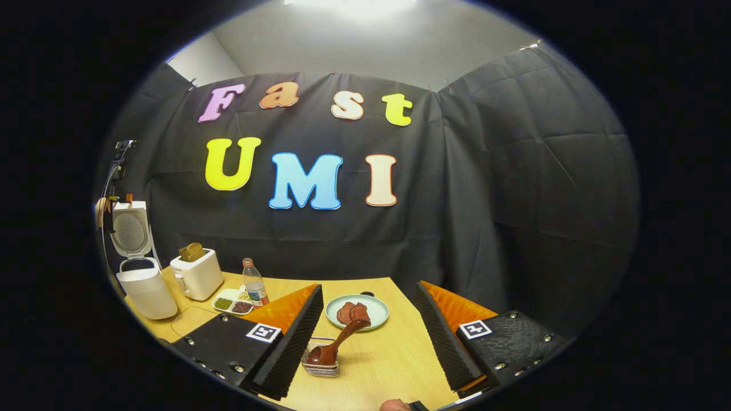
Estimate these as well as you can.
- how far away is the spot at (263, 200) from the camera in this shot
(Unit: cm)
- About 77.0 centimetres.
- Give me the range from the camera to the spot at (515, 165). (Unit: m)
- Close to 0.552 metres.
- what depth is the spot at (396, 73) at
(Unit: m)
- Roughly 0.926 metres.
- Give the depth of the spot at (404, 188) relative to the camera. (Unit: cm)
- I'd say 91.4 centimetres.
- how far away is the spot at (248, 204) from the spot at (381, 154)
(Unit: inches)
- It's about 28.3 inches.
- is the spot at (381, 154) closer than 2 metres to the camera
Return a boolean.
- True
